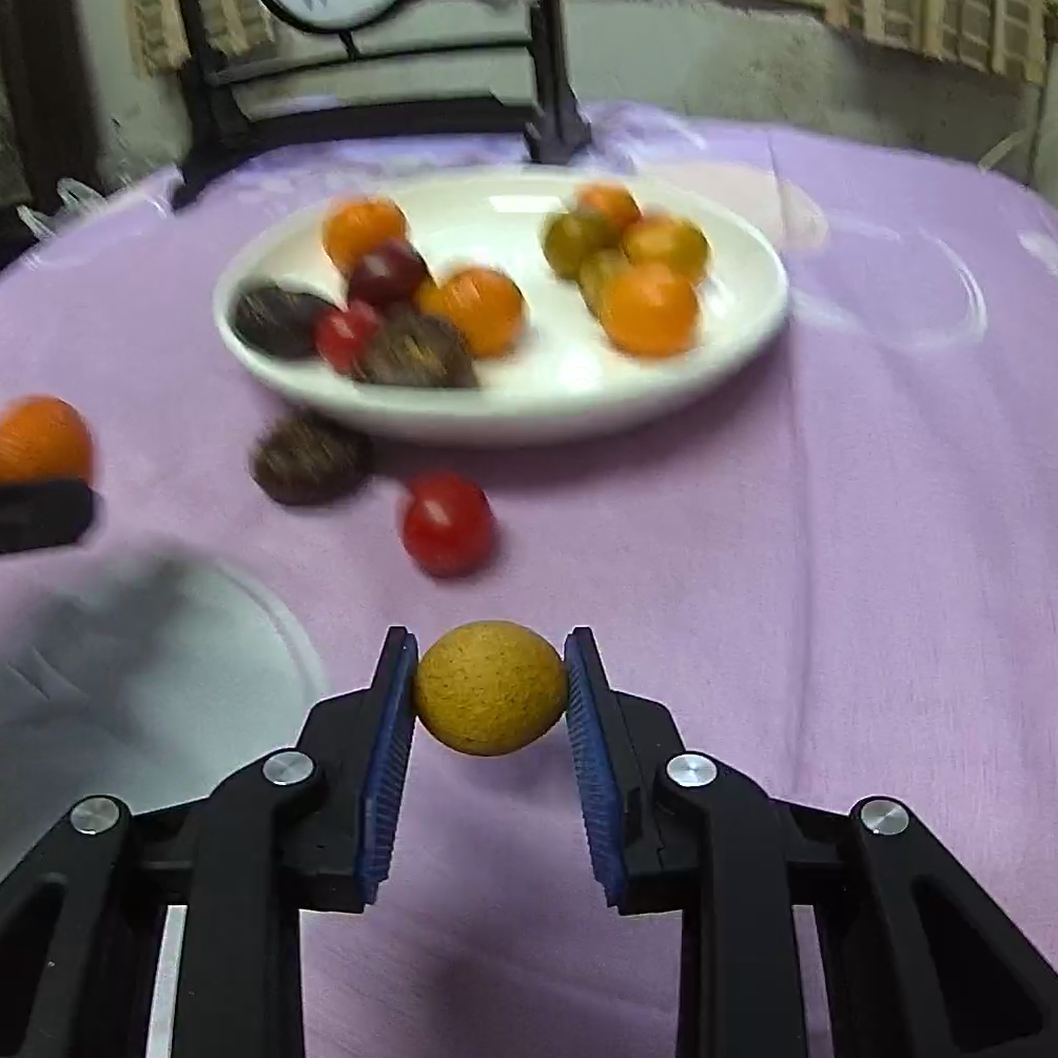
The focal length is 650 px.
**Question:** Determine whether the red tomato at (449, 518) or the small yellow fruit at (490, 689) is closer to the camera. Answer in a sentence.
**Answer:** Measured from the camera, the closer of the red tomato at (449, 518) and the small yellow fruit at (490, 689) is the small yellow fruit.

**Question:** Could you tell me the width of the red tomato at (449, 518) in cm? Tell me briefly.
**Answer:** Measured across, the red tomato at (449, 518) comes to 2.7 cm.

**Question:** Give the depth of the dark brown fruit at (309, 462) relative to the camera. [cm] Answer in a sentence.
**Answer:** The dark brown fruit at (309, 462) appears at a camera distance of 21.2 cm.

